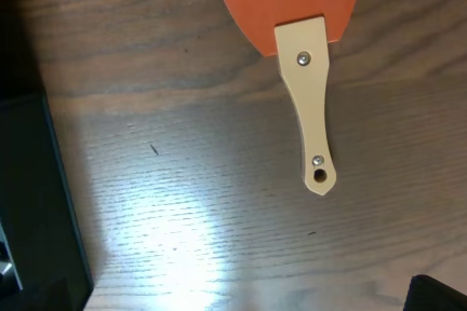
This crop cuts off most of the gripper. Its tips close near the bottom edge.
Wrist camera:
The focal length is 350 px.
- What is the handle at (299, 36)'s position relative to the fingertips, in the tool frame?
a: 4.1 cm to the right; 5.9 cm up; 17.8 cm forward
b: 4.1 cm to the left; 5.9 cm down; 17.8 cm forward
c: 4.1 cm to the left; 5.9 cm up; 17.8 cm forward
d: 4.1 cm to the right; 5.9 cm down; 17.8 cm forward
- a
